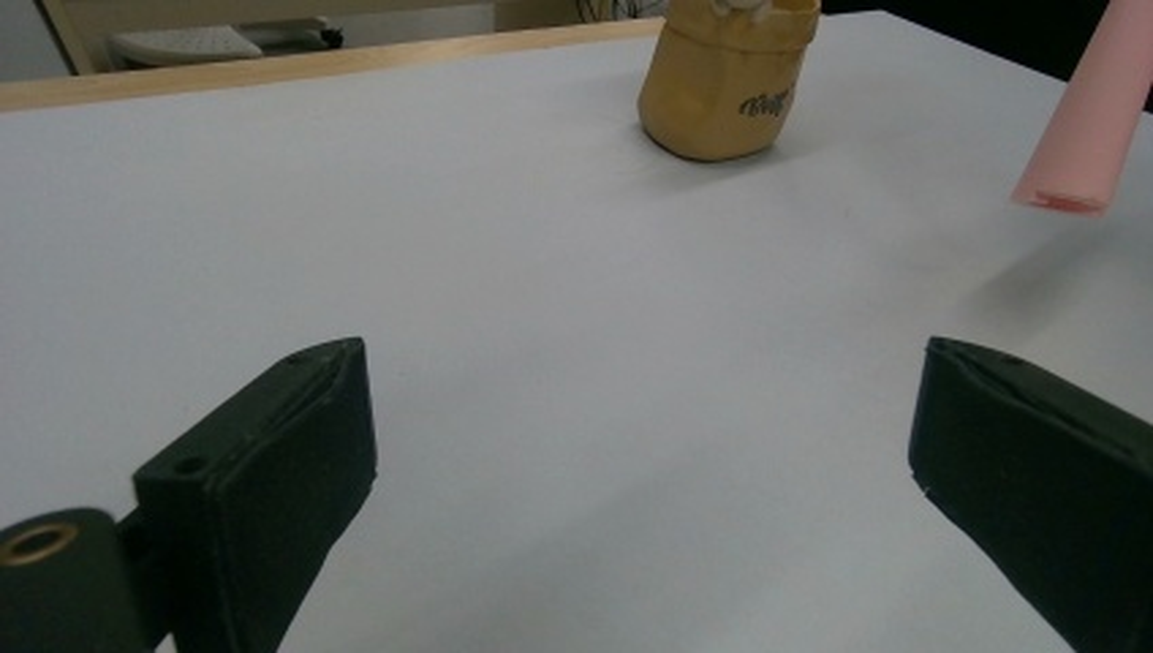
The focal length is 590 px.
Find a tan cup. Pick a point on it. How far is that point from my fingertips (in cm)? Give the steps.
Where the fingertips would meet: at (627, 366), depth ≈ 11.4 cm
Tan cup: at (719, 91), depth ≈ 29.5 cm
Ahead = object depth − fingertip depth = 29.5 − 11.4 = 18.1 cm
Right of the fingertips ≈ 6.2 cm
Down from the fingertips ≈ -12.6 cm
Distance = √(ahead² + right² + down²) = √(18.1² + 6.2² + (-12.6)²) = 22.9 cm
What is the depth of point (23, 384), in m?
0.177
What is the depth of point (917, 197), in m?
0.321
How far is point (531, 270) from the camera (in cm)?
24.1
